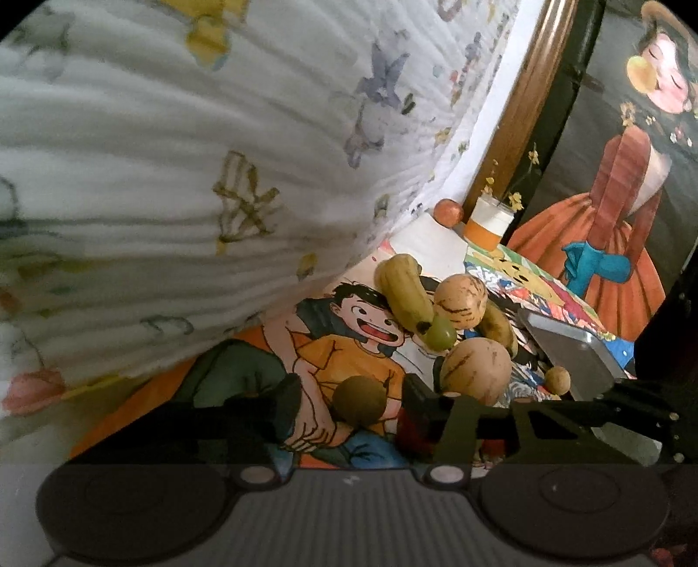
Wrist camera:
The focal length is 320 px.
Operator: Poking the jar so it drifts toward the brownish-green round fruit near (360,401): right or left side, as the camera sees it? Format: JSON
Robot: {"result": "right"}
Operator: After a 180-degree roll of the camera about its lens axis, is the brownish-green round fruit near (360,401) pictured to the right or left of the small brown fruit near (557,380)? Format: JSON
Robot: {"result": "right"}
Operator: Hit the jar from its right side, as seen in the image: would it move toward the picture's middle? Format: JSON
Robot: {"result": "yes"}
